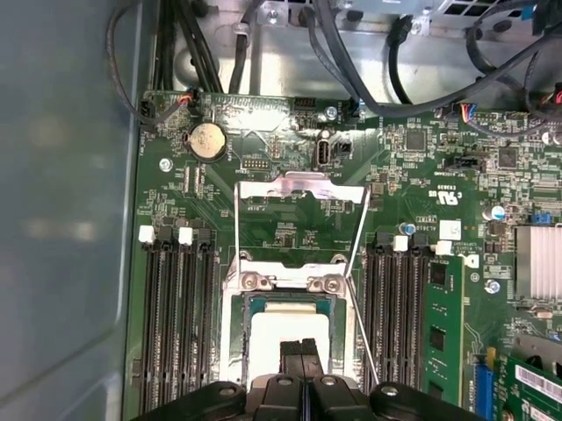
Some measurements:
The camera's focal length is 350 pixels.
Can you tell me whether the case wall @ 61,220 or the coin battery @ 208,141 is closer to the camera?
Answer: the case wall
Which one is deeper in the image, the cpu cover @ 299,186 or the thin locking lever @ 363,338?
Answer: the thin locking lever
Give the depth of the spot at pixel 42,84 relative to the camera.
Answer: 11.3 centimetres
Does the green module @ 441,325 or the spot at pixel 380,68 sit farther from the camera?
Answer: the spot at pixel 380,68
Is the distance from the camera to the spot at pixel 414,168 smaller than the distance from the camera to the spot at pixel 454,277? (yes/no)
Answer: no
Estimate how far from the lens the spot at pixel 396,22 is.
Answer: 22.0 centimetres
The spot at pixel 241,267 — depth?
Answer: 19.0 centimetres
